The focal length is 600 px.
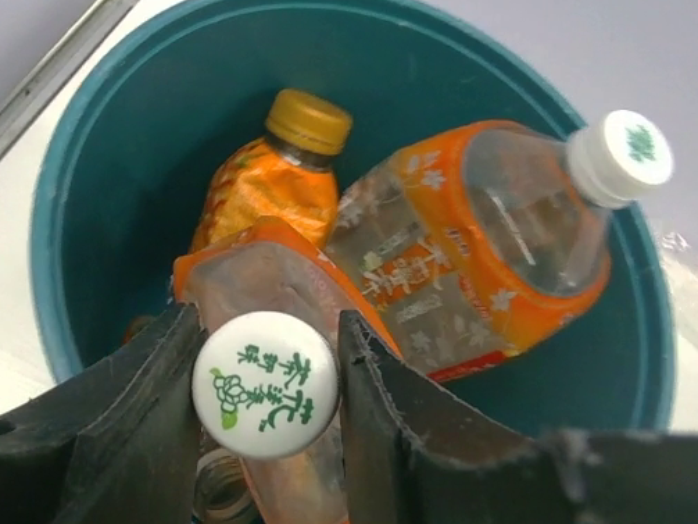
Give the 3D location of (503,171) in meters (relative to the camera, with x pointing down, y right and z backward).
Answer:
(-0.036, 0.060, -0.243)

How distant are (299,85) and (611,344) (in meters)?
0.186

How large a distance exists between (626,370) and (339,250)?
0.145 meters

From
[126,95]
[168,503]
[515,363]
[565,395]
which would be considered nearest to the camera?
[168,503]

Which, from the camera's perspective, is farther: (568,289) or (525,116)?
(525,116)

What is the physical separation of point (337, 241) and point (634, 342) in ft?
0.479

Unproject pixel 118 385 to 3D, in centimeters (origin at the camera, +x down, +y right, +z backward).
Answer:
(1.9, -3.5, -8.9)

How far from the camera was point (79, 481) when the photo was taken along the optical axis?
0.060 m

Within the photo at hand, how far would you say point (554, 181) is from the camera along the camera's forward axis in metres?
0.233

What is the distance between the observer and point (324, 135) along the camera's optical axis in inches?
11.58

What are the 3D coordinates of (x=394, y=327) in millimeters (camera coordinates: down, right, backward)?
(33, 23, -313)

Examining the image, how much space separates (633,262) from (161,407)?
0.235 meters

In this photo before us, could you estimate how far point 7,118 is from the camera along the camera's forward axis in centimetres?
47.6

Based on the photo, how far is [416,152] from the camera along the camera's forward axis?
0.858ft

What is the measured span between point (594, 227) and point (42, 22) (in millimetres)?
474

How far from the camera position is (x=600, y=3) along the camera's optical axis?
48.6 centimetres

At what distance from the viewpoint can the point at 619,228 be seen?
275 millimetres

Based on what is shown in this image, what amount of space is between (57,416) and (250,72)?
22.6 cm

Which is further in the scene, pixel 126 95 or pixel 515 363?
pixel 515 363

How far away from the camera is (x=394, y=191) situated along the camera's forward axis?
0.277m

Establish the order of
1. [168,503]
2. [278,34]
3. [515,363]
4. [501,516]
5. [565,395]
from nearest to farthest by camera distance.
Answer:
[501,516] → [168,503] → [278,34] → [565,395] → [515,363]

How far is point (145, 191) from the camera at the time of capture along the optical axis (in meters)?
0.296
